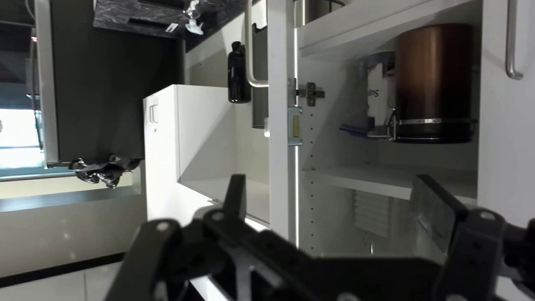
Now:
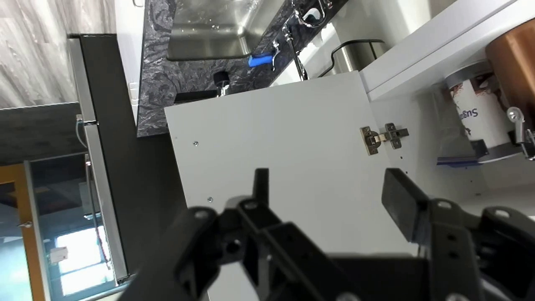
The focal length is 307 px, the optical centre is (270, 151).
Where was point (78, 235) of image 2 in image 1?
[17, 113]
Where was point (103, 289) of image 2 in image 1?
[36, 171]
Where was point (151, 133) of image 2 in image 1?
[110, 27]
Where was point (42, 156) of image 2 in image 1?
out of view
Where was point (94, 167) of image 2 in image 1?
[39, 45]
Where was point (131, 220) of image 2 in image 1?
[72, 111]
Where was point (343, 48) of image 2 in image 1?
[304, 1]
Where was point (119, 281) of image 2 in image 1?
[49, 165]
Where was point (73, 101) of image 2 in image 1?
out of view
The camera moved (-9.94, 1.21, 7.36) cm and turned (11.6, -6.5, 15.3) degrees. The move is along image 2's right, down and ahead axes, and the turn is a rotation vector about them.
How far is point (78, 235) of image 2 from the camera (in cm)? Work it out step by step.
Same point in image 1: (17, 113)
Lens distortion: small
Corrected for the turn = (17, 113) rotated by (-11.6, 6.5, -15.3) degrees = (74, 235)
Shift in x = 74 - 78 = -4 px, too small to triangulate
Depth ≈ 434.8 cm
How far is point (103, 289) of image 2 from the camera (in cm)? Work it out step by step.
Same point in image 1: (36, 171)
Lens distortion: small
Corrected for the turn = (36, 171) rotated by (-11.6, 6.5, -15.3) degrees = (97, 287)
Shift in x = 97 - 103 = -6 px, too small to triangulate
Depth ≈ 422.3 cm
